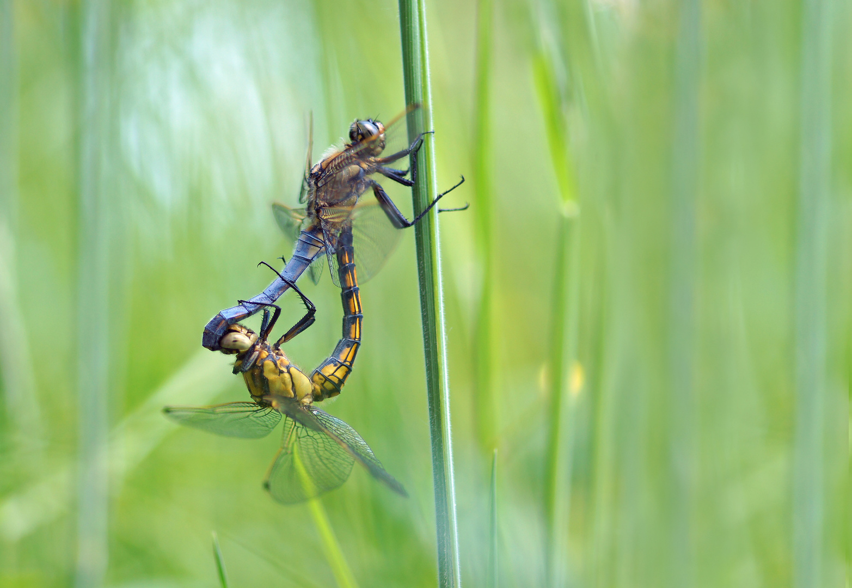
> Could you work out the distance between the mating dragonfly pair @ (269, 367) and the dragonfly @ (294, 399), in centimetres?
0.9 cm.
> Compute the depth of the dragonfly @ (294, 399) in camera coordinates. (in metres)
0.115 m.
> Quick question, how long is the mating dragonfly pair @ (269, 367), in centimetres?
6.7 cm.
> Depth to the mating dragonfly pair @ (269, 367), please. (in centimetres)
12.0 cm.
